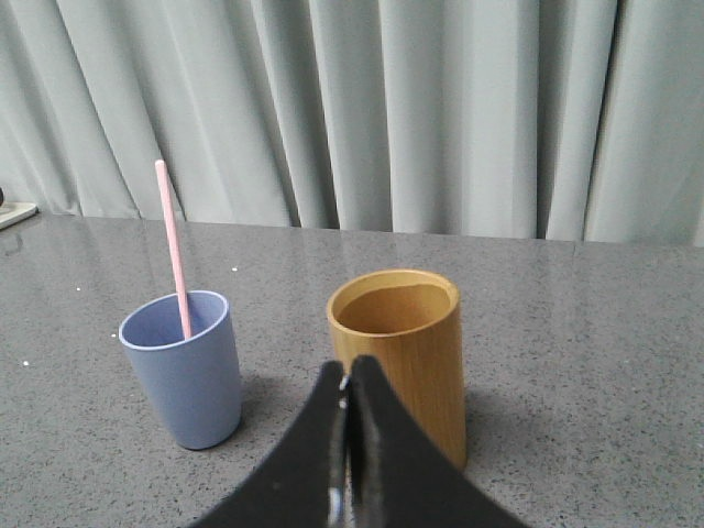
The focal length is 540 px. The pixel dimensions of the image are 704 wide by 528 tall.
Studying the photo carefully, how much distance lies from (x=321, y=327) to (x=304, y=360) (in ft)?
0.181

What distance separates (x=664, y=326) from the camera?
485 mm

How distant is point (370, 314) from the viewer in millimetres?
370

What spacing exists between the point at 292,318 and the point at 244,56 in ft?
1.226

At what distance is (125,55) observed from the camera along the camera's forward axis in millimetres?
794

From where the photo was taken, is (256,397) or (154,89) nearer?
(256,397)

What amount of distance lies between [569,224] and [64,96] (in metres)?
0.764

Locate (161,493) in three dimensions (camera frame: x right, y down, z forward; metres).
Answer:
(-0.132, 0.170, 0.385)

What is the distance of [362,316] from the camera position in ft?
1.203

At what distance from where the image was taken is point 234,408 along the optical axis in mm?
418

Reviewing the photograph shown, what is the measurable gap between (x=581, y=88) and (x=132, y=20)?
0.609 metres

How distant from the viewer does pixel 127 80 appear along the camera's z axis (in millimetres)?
804

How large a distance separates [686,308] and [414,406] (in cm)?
33.3

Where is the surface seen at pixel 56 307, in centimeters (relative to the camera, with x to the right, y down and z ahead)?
(-35.9, 6.9, 67.2)

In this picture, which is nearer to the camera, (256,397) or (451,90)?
(256,397)

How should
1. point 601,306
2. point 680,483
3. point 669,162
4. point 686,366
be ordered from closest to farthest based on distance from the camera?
1. point 680,483
2. point 686,366
3. point 601,306
4. point 669,162

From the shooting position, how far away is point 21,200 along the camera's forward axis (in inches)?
41.35

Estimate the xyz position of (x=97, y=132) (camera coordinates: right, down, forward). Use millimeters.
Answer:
(-400, -189, 870)

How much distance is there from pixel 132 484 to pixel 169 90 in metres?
0.587

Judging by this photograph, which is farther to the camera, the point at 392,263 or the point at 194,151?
the point at 194,151

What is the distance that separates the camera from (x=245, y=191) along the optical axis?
0.815 metres

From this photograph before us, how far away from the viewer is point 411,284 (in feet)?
1.197

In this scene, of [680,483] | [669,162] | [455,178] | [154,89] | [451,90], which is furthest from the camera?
[154,89]
